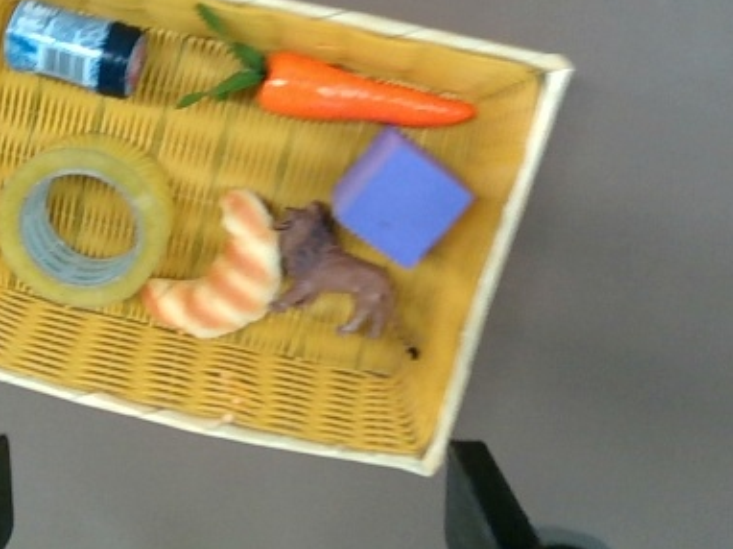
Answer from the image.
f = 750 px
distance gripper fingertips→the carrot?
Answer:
332 millimetres
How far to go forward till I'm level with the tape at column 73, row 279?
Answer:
341 millimetres
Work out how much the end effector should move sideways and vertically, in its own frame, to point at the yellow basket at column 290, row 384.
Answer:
18 millimetres right, 127 millimetres down
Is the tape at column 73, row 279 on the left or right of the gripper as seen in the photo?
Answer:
Left
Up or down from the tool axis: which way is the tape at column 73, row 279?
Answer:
Down
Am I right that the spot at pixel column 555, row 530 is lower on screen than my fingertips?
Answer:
Yes
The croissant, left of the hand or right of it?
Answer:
Left
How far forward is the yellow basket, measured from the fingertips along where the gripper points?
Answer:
364 millimetres
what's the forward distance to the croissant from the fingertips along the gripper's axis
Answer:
346 millimetres
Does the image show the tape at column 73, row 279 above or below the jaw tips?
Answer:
Above
